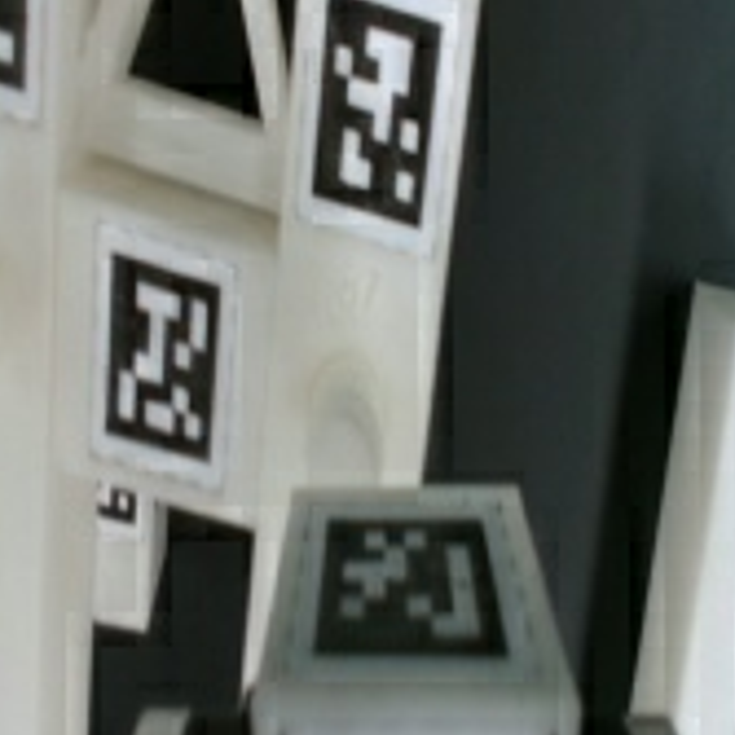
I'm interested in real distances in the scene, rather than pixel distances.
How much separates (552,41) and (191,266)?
0.134 meters

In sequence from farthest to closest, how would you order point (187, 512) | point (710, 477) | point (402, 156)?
point (187, 512) → point (710, 477) → point (402, 156)

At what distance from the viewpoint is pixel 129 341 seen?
0.426ft

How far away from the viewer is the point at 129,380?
131mm

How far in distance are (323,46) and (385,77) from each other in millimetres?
11

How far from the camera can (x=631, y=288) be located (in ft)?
0.749

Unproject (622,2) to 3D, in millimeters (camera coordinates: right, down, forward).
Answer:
(77, -62, 215)

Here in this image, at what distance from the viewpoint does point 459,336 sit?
23.1 cm

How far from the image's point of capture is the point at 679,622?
22.2 cm

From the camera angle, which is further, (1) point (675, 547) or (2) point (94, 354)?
(1) point (675, 547)

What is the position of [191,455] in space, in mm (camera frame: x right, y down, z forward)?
(-34, 10, 133)

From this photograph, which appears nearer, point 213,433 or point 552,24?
point 213,433

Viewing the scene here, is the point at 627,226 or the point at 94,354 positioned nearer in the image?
the point at 94,354

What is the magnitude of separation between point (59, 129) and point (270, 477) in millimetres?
52

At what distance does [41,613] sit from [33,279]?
0.125 ft

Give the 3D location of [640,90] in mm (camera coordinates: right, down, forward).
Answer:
(84, -48, 219)

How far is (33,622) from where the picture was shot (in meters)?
0.137

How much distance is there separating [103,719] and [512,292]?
0.172 m

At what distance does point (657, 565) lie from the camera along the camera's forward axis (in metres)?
0.239

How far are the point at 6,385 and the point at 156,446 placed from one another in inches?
1.11

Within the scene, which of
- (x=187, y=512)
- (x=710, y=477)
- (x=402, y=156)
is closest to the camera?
(x=402, y=156)

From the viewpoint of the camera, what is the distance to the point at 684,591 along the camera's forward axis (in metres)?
0.221

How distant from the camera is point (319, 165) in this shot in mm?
124
